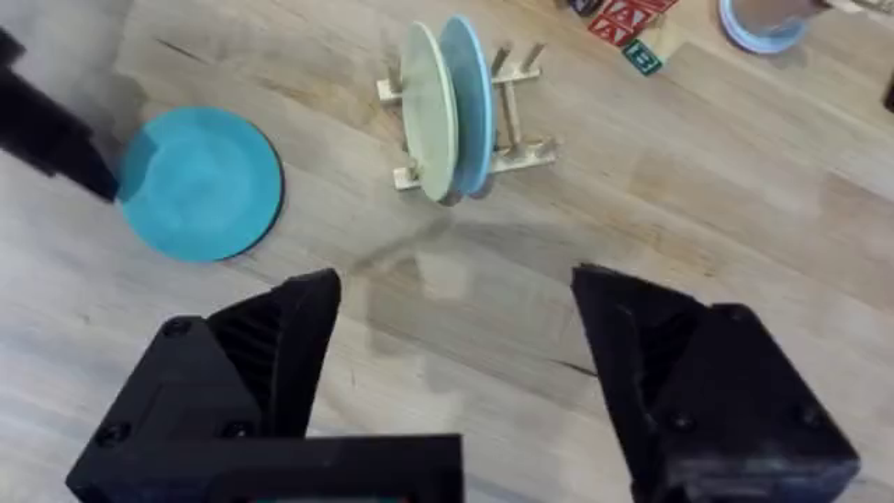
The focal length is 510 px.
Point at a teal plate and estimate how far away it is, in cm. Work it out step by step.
Pixel: (200, 194)
Edges: (201, 108), (201, 260)
Size in the image = 260 - 108 = 152 px
Actual size ≈ 11.4 cm
Depth = focal length · actual size / size in the image = 510 · 11.4 / 152 = 38.2 cm
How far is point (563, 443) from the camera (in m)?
0.416
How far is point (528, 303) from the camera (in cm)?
41.2
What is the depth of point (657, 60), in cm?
39.4
